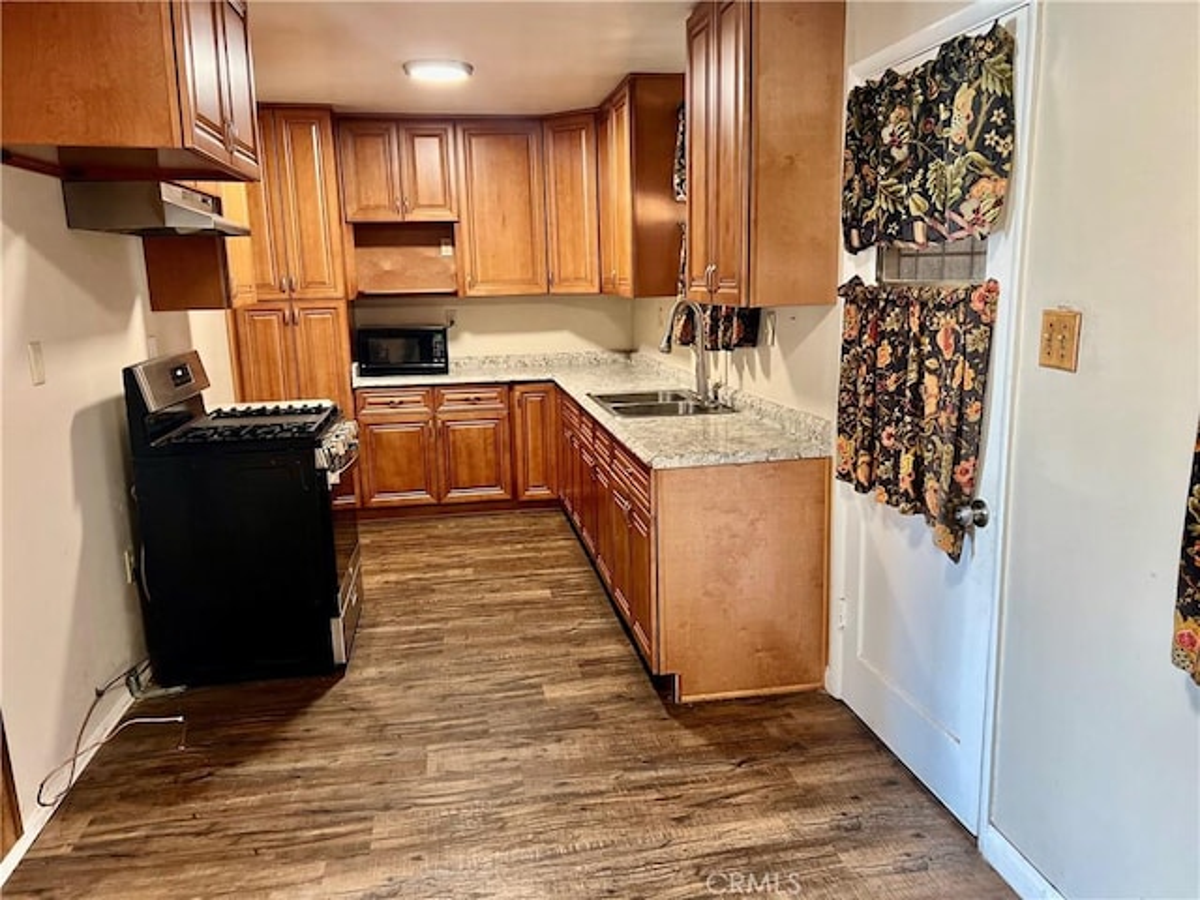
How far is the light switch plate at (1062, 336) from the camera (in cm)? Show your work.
Endpoints: (1062, 307), (1057, 370)
True size ≈ 13.2 cm
Size in pixels = √((1062 - 1057)² + (370 - 307)²) = 63 px
Focal length ≈ 830 px
Distance from the camera = focal length × true size / size in pixels = 830 × 13.2 / 63 = 173.9 cm
